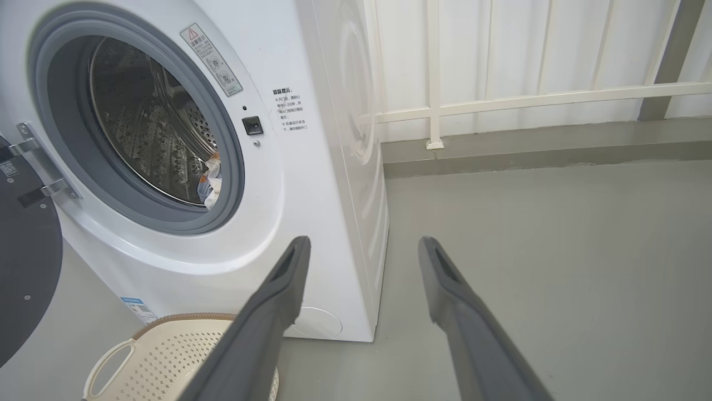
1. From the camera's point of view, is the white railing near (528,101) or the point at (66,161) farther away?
The white railing near (528,101).
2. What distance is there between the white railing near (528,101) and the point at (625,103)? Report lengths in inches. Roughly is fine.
18 in.
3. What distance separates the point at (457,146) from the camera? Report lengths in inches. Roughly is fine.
45 in.
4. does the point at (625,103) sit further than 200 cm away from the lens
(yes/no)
No.
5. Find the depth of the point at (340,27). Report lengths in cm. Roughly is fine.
38 cm.
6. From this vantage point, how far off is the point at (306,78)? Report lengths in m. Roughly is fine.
0.28 m.
